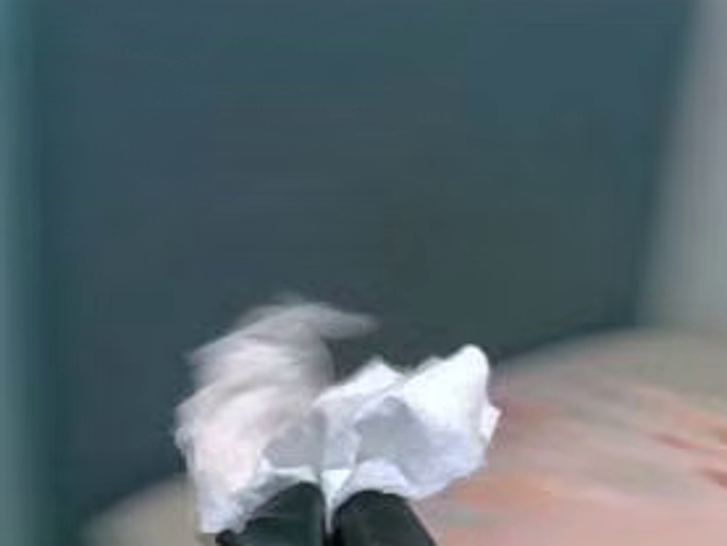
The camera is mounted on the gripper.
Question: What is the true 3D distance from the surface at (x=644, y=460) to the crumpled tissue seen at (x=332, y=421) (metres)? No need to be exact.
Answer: approximately 0.70 metres

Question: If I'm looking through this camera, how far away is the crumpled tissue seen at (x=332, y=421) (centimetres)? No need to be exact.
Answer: approximately 11 centimetres

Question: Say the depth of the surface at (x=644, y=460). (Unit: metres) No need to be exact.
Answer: approximately 0.77 metres

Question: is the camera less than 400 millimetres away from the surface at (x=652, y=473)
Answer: no

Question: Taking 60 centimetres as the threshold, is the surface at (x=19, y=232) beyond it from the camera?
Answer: yes

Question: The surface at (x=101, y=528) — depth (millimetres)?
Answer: approximately 951 millimetres

